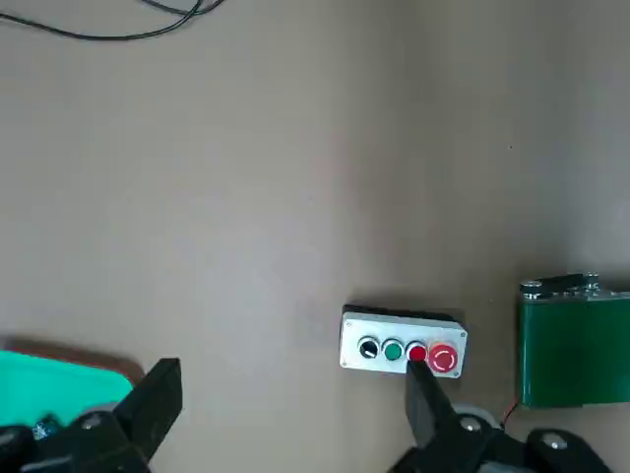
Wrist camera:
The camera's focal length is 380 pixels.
[request] Lateral offset, tool tip to the green button at (392, 352), in cm? Reply in plain English.
[reply] Estimate: 10.5 cm to the right.
[request] distance camera the green button at (392, 352)
I need it in cm. Reply in plain English.
[reply] About 51.7 cm.
